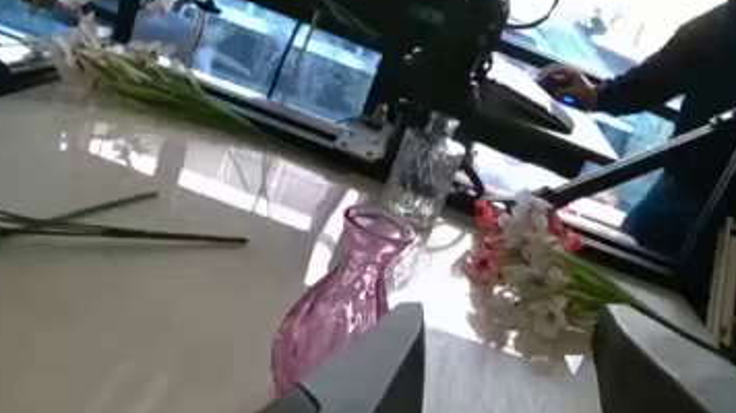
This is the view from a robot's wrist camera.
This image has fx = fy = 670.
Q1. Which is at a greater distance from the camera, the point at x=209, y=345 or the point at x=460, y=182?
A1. point at x=460, y=182

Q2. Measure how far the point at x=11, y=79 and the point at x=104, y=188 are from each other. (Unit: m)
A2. 0.183

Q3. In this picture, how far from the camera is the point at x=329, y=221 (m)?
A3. 0.630

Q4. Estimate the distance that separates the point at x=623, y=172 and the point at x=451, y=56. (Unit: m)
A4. 0.260

